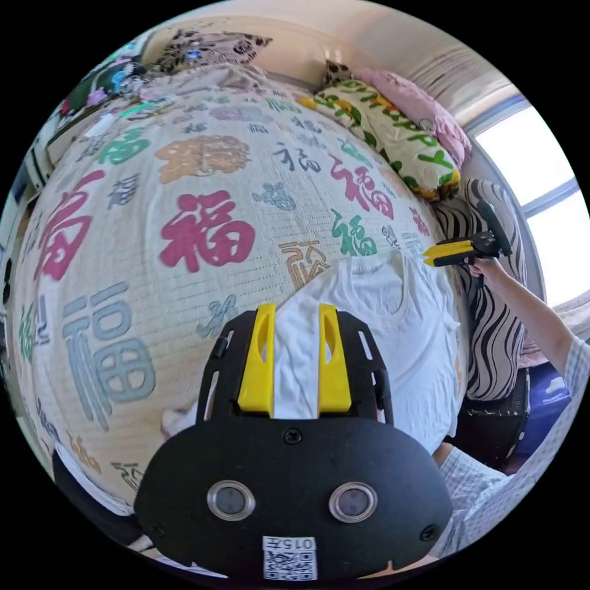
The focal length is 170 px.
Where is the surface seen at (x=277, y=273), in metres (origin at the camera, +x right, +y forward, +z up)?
(-0.033, 0.254, 0.041)

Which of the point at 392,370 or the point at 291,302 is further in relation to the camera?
the point at 392,370

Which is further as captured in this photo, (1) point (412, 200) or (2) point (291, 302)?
(1) point (412, 200)

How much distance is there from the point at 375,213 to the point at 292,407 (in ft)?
1.597

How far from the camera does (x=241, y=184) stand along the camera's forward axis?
26.6cm

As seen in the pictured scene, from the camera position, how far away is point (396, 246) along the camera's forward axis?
41.3 cm

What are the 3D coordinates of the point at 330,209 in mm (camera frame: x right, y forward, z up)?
(66, 335, 194)

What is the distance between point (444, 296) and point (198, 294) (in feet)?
2.404

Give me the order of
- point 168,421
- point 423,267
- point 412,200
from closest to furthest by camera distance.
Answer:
point 168,421 < point 423,267 < point 412,200

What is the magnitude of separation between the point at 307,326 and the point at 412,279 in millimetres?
342

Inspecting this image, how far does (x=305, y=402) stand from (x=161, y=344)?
208 millimetres

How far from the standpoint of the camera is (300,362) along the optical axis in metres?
0.234

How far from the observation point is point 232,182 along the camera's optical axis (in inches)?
10.22

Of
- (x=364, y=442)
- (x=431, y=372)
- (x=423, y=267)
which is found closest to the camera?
(x=364, y=442)

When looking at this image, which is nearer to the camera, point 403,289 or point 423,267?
point 403,289

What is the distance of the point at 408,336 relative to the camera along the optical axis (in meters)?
0.342

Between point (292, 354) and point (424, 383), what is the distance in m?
0.378

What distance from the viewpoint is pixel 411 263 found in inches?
16.61

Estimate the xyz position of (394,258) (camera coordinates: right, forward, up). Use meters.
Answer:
(0.236, 0.383, 0.105)

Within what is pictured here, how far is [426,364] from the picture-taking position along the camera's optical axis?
361 mm

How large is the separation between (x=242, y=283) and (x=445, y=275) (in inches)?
31.71

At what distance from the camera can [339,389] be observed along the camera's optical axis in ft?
0.218

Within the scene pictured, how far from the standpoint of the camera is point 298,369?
23.1 cm
